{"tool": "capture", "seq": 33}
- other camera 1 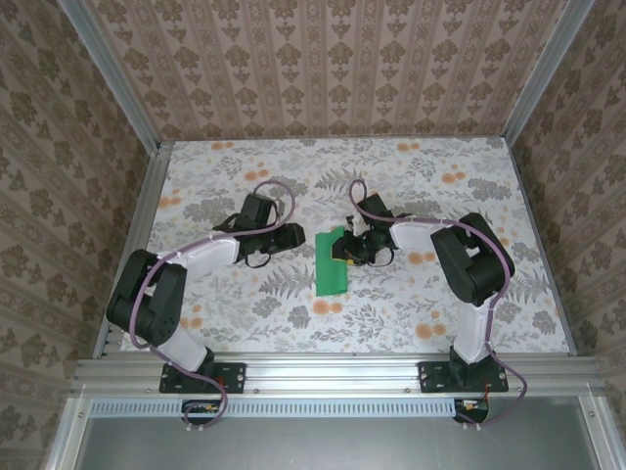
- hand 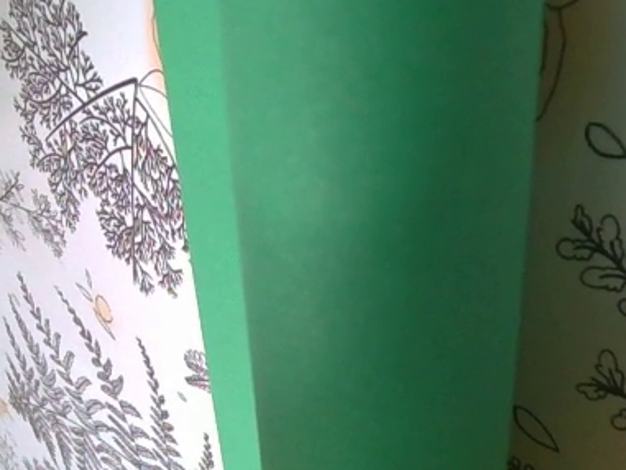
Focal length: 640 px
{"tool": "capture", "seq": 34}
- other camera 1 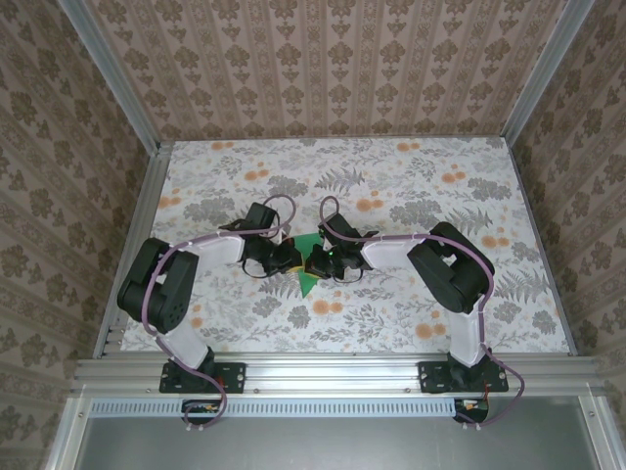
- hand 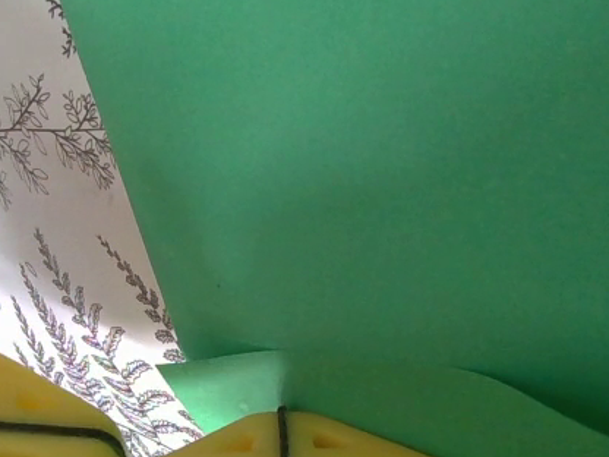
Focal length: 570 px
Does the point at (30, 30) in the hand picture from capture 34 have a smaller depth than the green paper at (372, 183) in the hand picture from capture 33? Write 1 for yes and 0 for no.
0

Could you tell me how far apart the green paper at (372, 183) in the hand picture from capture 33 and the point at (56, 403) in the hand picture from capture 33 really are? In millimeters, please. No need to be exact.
209 mm

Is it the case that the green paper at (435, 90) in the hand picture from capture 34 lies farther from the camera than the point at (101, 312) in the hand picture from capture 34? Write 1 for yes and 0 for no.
0

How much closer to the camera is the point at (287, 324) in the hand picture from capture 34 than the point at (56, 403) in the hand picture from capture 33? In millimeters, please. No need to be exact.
137 mm

